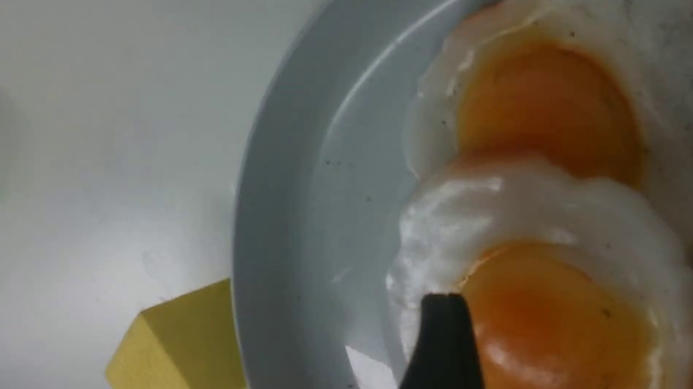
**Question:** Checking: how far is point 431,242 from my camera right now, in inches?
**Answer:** 5.6 in.

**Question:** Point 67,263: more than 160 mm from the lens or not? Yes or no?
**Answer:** Yes.

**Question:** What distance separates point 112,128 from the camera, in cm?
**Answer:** 24.7 cm.

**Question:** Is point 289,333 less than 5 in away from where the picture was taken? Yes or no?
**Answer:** No.

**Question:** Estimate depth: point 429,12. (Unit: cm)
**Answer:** 15.3 cm.

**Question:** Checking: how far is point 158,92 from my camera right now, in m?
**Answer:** 0.227 m.

